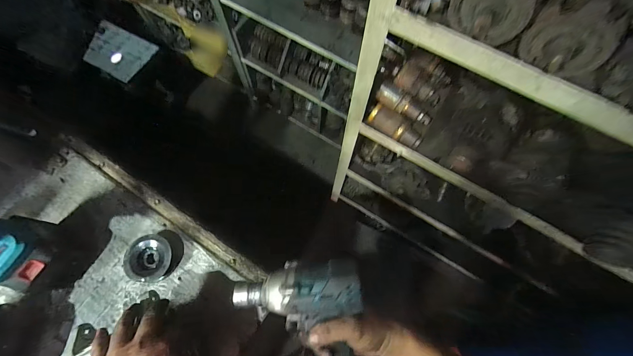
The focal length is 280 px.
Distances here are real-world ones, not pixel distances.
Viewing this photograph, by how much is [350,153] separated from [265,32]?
640mm

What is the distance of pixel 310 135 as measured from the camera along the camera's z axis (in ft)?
4.825

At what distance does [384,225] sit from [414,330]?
0.567 metres

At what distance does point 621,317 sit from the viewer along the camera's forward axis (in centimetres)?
70.5

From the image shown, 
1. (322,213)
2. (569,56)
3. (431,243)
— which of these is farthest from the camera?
(322,213)

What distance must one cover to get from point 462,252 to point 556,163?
78.2 cm

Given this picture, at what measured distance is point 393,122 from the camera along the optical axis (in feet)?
2.144

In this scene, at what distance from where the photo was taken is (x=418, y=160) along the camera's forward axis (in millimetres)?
694

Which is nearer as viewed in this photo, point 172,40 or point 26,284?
point 26,284

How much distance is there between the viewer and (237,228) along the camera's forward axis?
1667mm

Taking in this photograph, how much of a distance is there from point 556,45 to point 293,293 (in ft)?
1.409

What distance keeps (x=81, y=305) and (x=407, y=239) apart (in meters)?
1.274

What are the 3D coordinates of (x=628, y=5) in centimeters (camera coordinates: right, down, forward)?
(31.5, -17.5, 28.1)

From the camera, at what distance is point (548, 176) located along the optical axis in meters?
0.579

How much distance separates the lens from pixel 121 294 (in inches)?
18.96

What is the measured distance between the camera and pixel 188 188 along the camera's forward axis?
161.7cm

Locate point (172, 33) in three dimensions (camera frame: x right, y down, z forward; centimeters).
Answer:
(-72.7, -72.8, 139.7)

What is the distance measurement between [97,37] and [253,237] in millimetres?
1205

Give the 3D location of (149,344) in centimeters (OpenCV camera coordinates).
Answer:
(-19.1, 19.2, 31.8)

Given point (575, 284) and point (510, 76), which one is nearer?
point (510, 76)

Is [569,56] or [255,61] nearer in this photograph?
[569,56]

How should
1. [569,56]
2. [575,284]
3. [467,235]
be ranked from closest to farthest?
[569,56] < [575,284] < [467,235]

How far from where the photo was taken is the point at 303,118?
142.8cm
